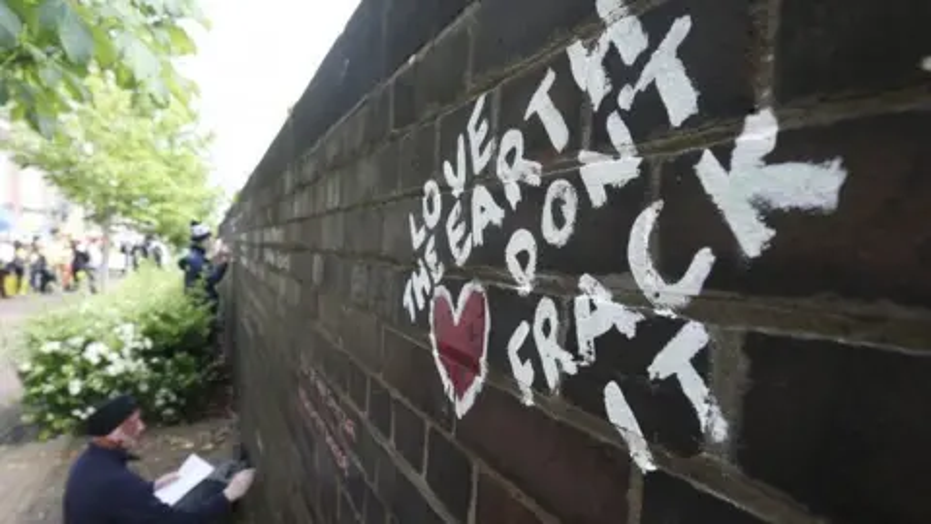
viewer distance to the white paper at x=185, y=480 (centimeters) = 459.9
